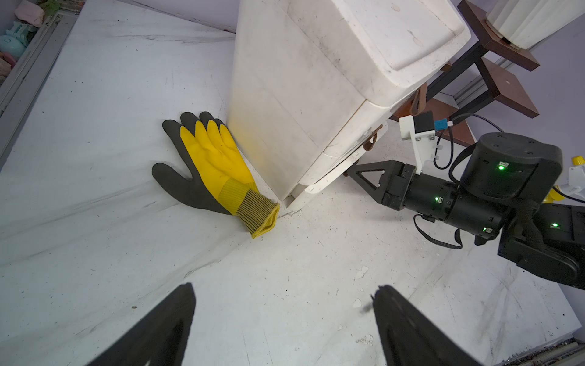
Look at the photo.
what's the real distance the spot at (x=177, y=161) to the white drawer chest @ (x=316, y=79)
Use mm.
Answer: 257 mm
Depth comparison between the spot at (x=163, y=249) and the white drawer chest @ (x=316, y=79): which is farther?
Answer: the spot at (x=163, y=249)
Could you estimate how far the spot at (x=198, y=345) is from the camera in mm?
Answer: 249 mm
Roughly how much farther back than the spot at (x=135, y=171) is the spot at (x=177, y=25) in mm?
Answer: 155 mm
What's the z-distance of the spot at (x=177, y=161) from the camera in mm?
Answer: 334 mm
Next: the spot at (x=369, y=74) or the spot at (x=386, y=274), which is closer to the camera?
Answer: the spot at (x=369, y=74)
Tell me the distance between the spot at (x=135, y=171) and the spot at (x=386, y=274). Use mm.
Answer: 450 mm
